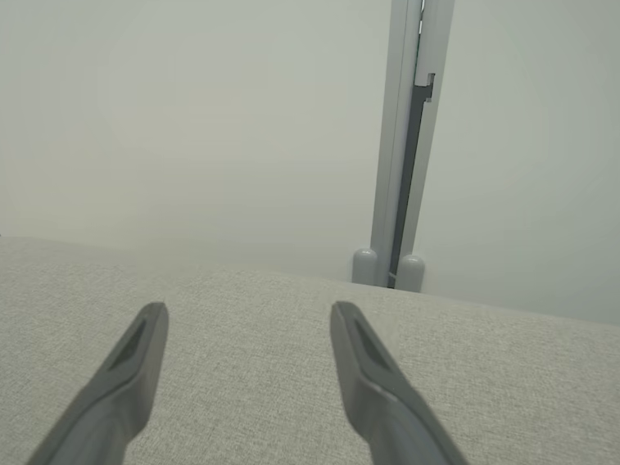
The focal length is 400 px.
Where along the depth axis is the point at 610,83, counting from the camera in inches? Leave out the unit.
20.6
Estimate the camera's range to the point at 337,11. (in inches) Leave out the unit.
22.3
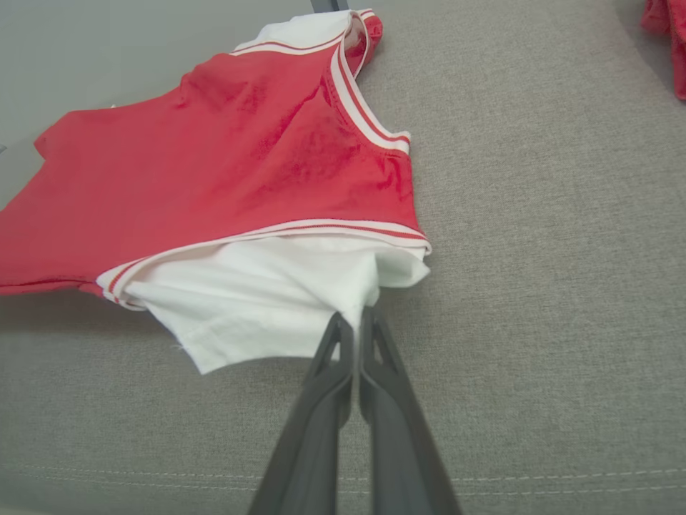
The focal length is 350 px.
Where along the depth axis is the point at 514,338, counting from the camera in inches? Leave out the unit.
6.5
Estimate the camera's range to the point at 607,79. (in inches) Leave out the unit.
9.2
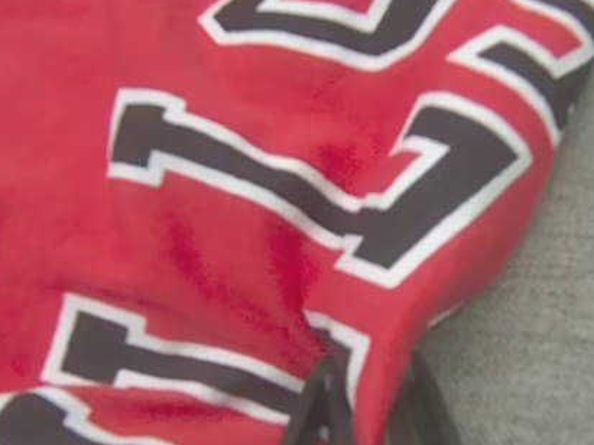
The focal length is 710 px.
Where along the depth axis is the point at 351,289, counting from the camera in inches? Leave out the unit.
3.4
Estimate the camera's range to the point at 275,57. (in inches) Leave out the unit.
4.3
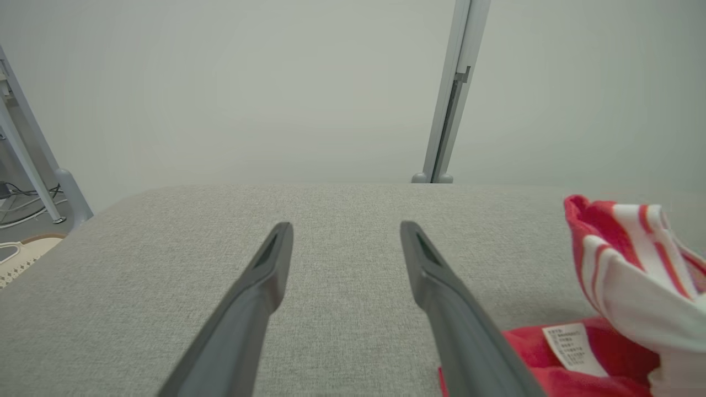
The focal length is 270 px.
Where along the depth axis is the point at 550,229, counting from the camera in inches? Leave out the unit.
11.9
Estimate the camera's range to the point at 169,293. (in inches) Leave out the unit.
8.5
